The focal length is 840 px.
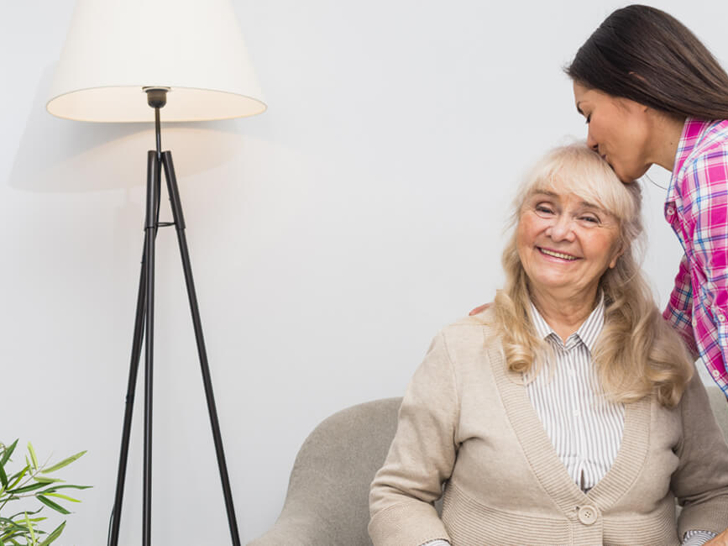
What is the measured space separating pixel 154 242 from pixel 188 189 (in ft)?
1.11

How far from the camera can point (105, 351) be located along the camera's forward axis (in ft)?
7.47

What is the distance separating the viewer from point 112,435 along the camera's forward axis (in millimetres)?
2297

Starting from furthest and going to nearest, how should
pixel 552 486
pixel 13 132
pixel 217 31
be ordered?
pixel 13 132
pixel 217 31
pixel 552 486

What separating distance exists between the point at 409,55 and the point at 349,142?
0.28 meters

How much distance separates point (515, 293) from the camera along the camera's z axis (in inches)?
63.2

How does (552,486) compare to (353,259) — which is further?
(353,259)

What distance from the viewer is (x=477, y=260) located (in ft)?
7.56

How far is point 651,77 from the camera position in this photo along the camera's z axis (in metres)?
1.30

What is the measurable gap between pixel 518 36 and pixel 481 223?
512 mm

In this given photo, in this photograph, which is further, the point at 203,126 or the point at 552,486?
the point at 203,126

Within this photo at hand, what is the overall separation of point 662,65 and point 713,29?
1.12m

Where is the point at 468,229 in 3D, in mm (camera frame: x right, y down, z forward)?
(283, -118, 2298)

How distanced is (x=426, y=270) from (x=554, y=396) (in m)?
0.83

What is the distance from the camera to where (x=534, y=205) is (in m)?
1.52

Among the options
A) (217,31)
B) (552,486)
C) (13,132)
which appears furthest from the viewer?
(13,132)

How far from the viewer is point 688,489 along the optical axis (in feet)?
5.14

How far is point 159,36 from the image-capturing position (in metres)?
1.77

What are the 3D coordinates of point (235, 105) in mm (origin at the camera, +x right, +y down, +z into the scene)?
(-321, -418, 2109)

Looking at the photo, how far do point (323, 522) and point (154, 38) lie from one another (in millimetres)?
1088

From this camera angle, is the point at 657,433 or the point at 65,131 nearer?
the point at 657,433

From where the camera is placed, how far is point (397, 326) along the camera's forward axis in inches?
91.0

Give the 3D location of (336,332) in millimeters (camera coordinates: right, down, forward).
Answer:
(-76, 162, 2310)
